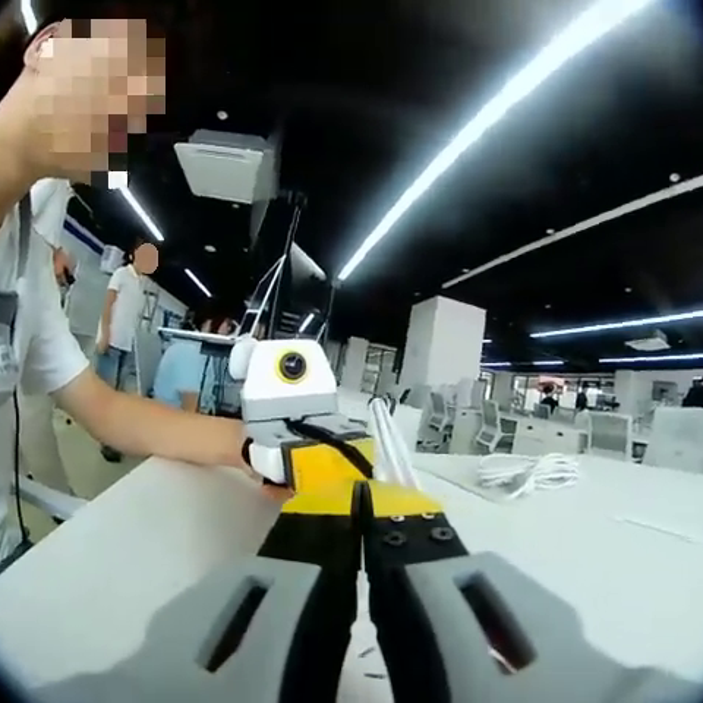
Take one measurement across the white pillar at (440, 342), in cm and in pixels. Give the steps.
Real size ≈ 129.1 cm
Opposite edges: (408, 339), (481, 348)
Size in pixels = √((481 − 408)² + (348 − 339)²) = 74 px
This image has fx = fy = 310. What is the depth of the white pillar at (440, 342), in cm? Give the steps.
Depth = focal length × real size / size in pixels = 310 × 129.1 / 74 = 540.8 cm
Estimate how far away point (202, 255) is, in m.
5.13
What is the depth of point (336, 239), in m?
4.21
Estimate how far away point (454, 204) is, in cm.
292.3
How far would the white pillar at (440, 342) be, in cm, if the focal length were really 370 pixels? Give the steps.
Depth = focal length × real size / size in pixels = 370 × 129.1 / 74 = 645.5 cm
